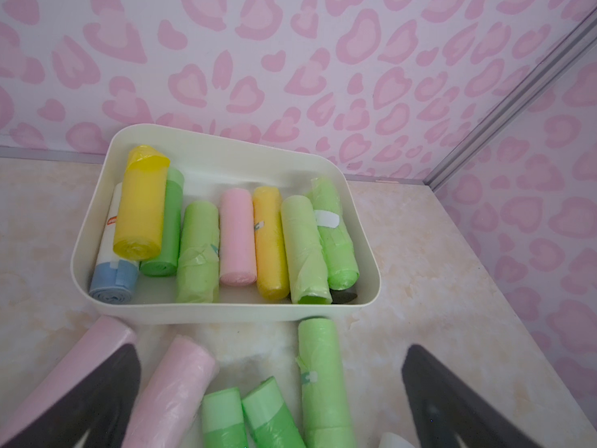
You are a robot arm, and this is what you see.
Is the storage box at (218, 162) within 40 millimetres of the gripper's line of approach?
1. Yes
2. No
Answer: 2. No
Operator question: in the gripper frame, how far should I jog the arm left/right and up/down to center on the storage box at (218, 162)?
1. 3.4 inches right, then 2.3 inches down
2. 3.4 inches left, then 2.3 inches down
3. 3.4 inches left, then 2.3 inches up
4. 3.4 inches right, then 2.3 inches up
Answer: 2. 3.4 inches left, then 2.3 inches down
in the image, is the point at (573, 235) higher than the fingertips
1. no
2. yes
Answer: 2. yes
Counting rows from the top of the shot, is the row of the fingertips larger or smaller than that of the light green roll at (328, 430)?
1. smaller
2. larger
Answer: 1. smaller
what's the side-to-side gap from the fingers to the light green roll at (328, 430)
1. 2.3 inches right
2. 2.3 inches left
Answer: 1. 2.3 inches right
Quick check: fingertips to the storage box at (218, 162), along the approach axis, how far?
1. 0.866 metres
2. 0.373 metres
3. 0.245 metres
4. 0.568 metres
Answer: 2. 0.373 metres
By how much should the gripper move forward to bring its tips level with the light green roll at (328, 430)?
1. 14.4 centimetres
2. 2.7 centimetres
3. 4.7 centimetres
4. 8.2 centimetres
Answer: 4. 8.2 centimetres
